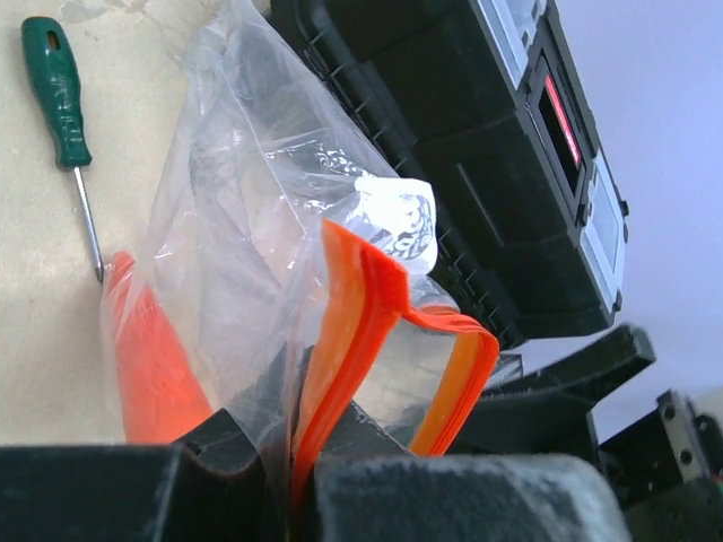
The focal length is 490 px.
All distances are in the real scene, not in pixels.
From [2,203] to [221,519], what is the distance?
298mm

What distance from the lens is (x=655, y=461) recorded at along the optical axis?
8.52 inches

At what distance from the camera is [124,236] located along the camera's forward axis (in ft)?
1.051

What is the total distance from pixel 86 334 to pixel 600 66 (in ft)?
2.373

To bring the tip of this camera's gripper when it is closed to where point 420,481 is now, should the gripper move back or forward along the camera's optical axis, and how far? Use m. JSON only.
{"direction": "back", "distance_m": 0.115}

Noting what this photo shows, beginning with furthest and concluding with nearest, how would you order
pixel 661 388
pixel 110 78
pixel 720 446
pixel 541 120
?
pixel 661 388
pixel 541 120
pixel 110 78
pixel 720 446

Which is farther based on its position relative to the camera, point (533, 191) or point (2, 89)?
point (533, 191)

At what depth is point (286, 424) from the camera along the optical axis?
0.281 ft

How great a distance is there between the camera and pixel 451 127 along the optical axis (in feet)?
1.169

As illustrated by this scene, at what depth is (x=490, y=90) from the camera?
33.0cm

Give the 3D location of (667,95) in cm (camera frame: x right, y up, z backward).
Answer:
(39.4, 22.7, -65.4)

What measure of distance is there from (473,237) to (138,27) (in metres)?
0.310

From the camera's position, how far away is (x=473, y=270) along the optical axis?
1.492ft

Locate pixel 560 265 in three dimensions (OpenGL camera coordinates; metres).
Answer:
(0.171, 0.004, -0.432)

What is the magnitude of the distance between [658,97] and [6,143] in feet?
2.385

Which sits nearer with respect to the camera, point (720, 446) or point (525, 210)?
point (720, 446)

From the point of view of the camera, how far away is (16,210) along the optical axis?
0.887 feet

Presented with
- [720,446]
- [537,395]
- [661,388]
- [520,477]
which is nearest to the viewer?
[520,477]

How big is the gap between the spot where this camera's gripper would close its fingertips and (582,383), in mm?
151

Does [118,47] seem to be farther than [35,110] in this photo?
Yes

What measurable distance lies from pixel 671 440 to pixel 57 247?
1.102 ft

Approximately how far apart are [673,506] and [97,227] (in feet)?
1.101

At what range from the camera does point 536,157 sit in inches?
14.17

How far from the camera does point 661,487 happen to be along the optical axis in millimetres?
209

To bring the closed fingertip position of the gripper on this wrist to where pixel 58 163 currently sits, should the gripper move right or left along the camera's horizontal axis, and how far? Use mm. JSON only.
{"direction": "left", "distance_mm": 169}

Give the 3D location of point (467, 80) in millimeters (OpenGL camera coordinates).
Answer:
(69, 126, -328)

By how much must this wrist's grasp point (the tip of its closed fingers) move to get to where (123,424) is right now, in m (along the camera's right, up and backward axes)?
(-0.132, -0.071, -0.146)
